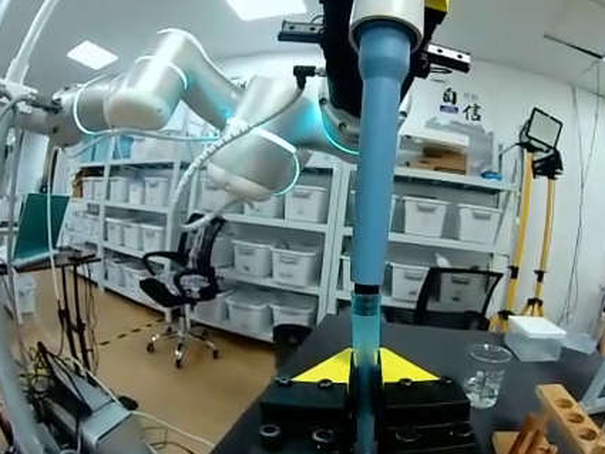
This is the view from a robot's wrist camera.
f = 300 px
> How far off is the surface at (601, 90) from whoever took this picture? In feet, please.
5.1
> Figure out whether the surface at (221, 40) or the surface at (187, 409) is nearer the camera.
surface at (187, 409)
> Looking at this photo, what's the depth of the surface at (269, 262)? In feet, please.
6.8
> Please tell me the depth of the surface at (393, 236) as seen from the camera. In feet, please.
5.9
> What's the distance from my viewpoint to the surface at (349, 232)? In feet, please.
6.2
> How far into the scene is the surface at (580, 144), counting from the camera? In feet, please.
5.7
